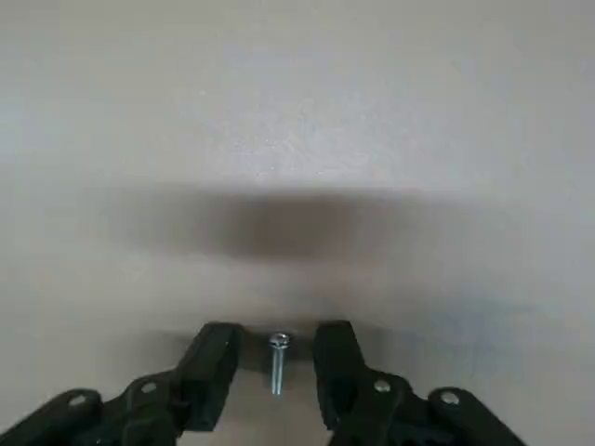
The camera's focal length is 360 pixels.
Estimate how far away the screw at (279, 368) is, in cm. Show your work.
Physical size ≈ 2.8 cm
Edge pixels: (279, 333), (279, 394)
Size in the image = 394 - 333 = 61 px
Distance from the camera = focal length * physical size / size in the image = 360 * 2.8 / 61 = 16.5 cm
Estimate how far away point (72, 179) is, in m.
0.156
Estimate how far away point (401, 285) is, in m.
0.157
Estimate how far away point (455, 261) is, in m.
0.155
